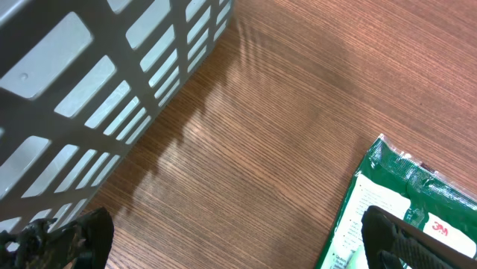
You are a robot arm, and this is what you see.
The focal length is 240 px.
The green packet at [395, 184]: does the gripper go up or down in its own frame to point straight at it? down
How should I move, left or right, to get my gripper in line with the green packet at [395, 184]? right
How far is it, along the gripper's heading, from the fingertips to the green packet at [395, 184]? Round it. 12 cm
